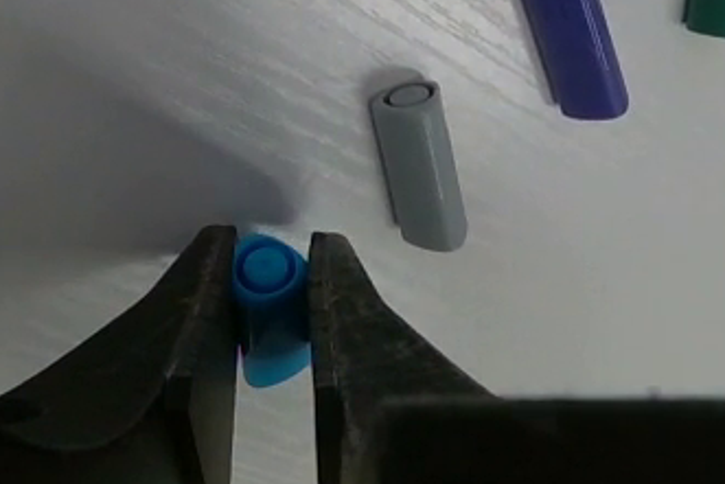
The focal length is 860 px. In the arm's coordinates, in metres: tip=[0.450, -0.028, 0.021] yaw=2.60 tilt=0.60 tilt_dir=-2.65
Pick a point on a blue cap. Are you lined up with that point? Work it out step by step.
Blue cap: pixel (266, 263)
Spot straight below the gripper: (268, 235)
Offset right in the image ≈ -0.007 m
Offset up in the image ≈ 0.005 m (measured in the arm's xy plane; from this camera angle, the point appears below the landing spot)
Image right, in the arm's axes = (cos(yaw), sin(yaw)) = (cos(2.60), sin(2.60)) = (-0.857, 0.516)
Image up, in the arm's axes = (-sin(yaw), cos(yaw)) = (-0.516, -0.857)
Move = offset right * image right + offset up * image up = -0.007 * (-0.857, 0.516) + 0.005 * (-0.516, -0.857) = (0.003, -0.008) m
Target = tip + move = (0.450, -0.028) + (0.003, -0.008) = (0.453, -0.036) m
Distance to move = sqrt(0.003^2 + (-0.008)^2) = 0.009 m
Lined up (within 0.02 m)? 0.009 < 0.02, so yes
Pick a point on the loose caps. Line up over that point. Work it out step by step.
Loose caps: pixel (572, 31)
Spot straight below the gripper: (268, 235)
Offset right in the image ≈ 0.053 m
Offset up in the image ≈ 0.034 m
Image right, in the arm's axes = (cos(yaw), sin(yaw)) = (cos(2.60), sin(2.60)) = (-0.857, 0.516)
Image up, in the arm's axes = (-sin(yaw), cos(yaw)) = (-0.516, -0.857)
Move = offset right * image right + offset up * image up = 0.053 * (-0.857, 0.516) + 0.034 * (-0.516, -0.857) = (-0.063, -0.002) m
Target = tip + move = (0.450, -0.028) + (-0.063, -0.002) = (0.387, -0.030) m
Distance to move = sqrt((-0.063)^2 + (-0.002)^2) = 0.063 m
Lined up to begin with (within 0.02 m)? 0.063 >= 0.02, so no
